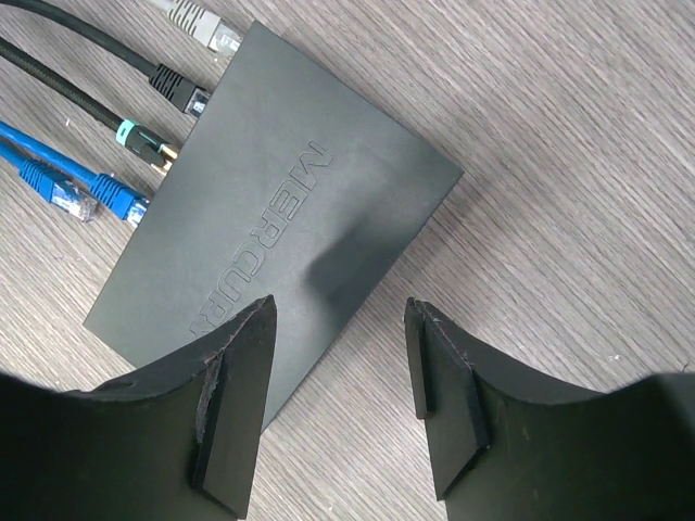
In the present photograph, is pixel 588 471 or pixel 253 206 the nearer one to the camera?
pixel 588 471

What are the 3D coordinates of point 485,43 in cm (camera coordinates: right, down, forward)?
(5.5, -8.7, 17.1)

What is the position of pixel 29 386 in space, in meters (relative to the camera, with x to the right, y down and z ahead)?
(-0.031, 0.012, 0.041)

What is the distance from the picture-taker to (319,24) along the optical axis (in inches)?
7.13

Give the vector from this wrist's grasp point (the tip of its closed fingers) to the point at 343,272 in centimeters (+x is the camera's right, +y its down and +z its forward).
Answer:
(0.1, -1.3, 2.3)

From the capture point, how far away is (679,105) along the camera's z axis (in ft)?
0.531

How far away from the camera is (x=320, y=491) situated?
221 mm

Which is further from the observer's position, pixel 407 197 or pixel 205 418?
pixel 407 197

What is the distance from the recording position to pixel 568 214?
17.6 cm

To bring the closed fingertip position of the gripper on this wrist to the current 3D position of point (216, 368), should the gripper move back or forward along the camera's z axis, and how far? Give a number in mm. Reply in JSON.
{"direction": "back", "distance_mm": 62}

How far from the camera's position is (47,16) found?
19.0 centimetres

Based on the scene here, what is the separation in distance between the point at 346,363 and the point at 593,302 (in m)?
0.113

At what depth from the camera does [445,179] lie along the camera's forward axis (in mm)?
158

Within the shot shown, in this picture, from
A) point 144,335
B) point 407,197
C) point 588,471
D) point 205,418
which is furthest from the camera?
point 144,335

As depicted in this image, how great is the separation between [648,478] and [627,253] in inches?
6.42

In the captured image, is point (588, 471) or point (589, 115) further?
point (589, 115)

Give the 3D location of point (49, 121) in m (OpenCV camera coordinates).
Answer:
(-0.152, -0.070, 0.213)

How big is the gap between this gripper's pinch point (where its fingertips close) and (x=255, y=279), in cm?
4.9

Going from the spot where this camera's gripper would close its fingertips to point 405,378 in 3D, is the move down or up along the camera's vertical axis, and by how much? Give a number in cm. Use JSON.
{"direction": "down", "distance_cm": 3.8}

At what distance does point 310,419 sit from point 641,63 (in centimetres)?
21.1

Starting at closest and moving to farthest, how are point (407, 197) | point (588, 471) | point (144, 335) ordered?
1. point (588, 471)
2. point (407, 197)
3. point (144, 335)

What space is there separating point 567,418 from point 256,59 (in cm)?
16.3

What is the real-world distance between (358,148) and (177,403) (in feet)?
0.394

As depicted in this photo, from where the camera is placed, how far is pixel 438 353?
0.110m

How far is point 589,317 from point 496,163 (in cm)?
7.7

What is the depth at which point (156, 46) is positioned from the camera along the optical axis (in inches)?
7.71

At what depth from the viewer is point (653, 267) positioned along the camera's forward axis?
0.568 ft
